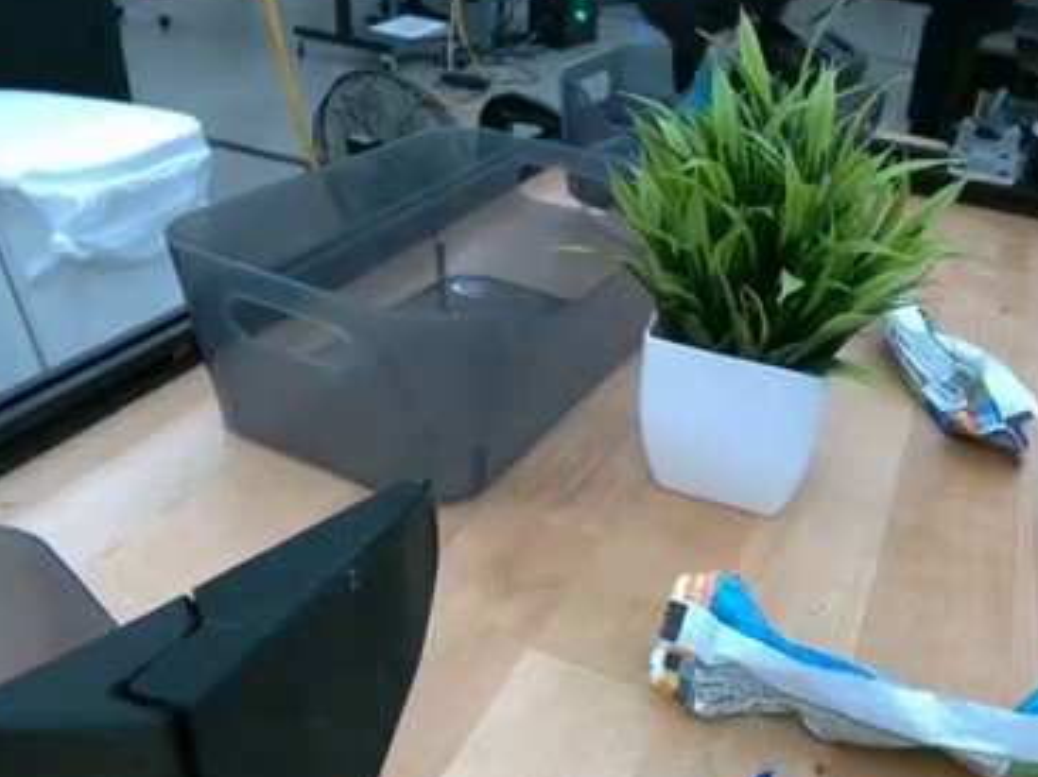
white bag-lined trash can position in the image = [26, 205]
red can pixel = Red can not visible.
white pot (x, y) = [733, 415]
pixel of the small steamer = Not visible.
